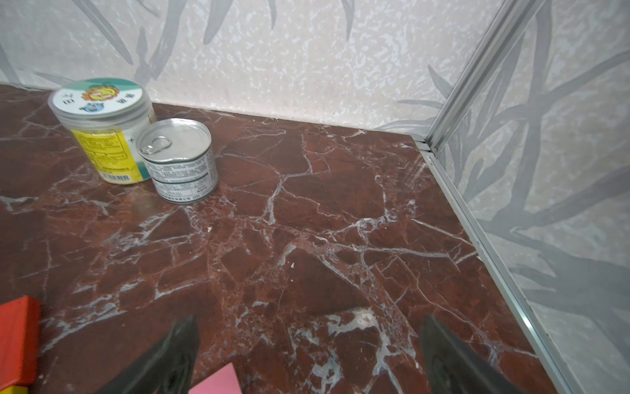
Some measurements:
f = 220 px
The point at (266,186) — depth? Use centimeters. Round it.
31 cm
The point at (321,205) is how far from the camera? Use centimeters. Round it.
31 cm
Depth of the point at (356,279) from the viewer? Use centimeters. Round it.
25 cm
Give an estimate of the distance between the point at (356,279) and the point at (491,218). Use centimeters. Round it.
30 cm
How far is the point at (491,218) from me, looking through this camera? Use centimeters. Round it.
38 cm
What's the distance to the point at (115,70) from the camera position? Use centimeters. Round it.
39 cm
